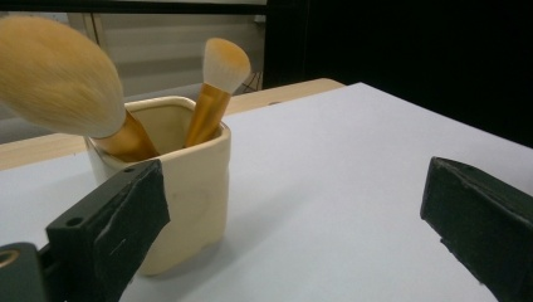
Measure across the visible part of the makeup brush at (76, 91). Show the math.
Physical size ≈ 3.9 cm
Opposite edges: (60, 132), (95, 44)
Apparent size = √((95 − 60)² + (132 − 44)²) = 95 px
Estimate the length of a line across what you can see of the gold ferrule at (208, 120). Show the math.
Physical size ≈ 1.9 cm
Opposite edges: (192, 113), (218, 124)
Apparent size = √((218 − 192)² + (124 − 113)²) = 28 px
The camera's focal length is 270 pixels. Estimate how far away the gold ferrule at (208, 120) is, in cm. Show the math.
Distance = focal length × physical size / apparent size = 270 × 1.9 / 28 = 18.3 cm
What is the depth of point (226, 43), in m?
0.179
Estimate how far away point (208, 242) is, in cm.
22.6
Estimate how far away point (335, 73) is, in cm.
136.4
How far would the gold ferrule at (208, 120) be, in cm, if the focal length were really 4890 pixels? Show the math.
Distance = focal length × physical size / apparent size = 4890 × 1.9 / 28 = 331.8 cm
